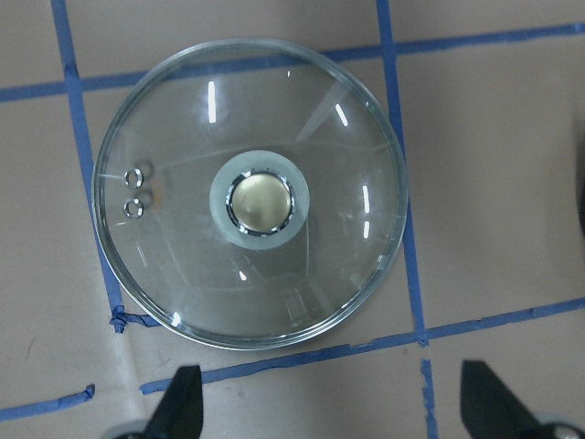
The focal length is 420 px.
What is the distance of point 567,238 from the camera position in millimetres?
370

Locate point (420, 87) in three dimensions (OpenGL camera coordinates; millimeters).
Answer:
(99, 106, -340)

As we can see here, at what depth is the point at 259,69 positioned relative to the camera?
12.70 inches

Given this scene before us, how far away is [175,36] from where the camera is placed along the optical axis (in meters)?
0.313

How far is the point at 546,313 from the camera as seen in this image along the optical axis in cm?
37.5

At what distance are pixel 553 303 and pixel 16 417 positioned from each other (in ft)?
1.492

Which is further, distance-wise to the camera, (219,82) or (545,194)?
(545,194)

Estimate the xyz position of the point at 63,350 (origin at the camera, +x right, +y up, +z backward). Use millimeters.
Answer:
(-180, -102, -325)

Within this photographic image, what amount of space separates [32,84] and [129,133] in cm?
7.5

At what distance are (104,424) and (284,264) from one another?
191 mm

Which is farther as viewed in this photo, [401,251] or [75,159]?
[401,251]

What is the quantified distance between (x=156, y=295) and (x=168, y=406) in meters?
0.225

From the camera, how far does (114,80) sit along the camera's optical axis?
31.1 centimetres

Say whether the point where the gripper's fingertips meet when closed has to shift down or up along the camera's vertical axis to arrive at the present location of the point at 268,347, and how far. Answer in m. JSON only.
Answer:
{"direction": "down", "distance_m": 0.045}

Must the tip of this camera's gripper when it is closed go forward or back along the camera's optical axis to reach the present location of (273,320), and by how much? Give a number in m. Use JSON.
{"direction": "forward", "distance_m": 0.183}

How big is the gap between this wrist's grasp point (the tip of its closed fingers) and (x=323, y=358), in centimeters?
20.1

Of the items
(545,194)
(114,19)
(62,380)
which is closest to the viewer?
(114,19)

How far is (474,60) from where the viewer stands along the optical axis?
0.343 meters

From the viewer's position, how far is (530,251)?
1.203 ft

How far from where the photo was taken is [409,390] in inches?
14.38

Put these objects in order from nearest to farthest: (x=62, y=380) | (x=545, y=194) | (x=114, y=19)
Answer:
(x=114, y=19)
(x=62, y=380)
(x=545, y=194)

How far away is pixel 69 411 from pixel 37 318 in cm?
7.8

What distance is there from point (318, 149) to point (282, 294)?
12.0 centimetres

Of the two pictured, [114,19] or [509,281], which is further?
[509,281]

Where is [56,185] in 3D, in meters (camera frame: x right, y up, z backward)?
(-0.178, 0.025, -0.313)

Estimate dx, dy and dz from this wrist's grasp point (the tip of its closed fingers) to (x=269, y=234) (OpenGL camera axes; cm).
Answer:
(-3.2, 4.7, -15.1)

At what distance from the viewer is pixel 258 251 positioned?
33.6 centimetres
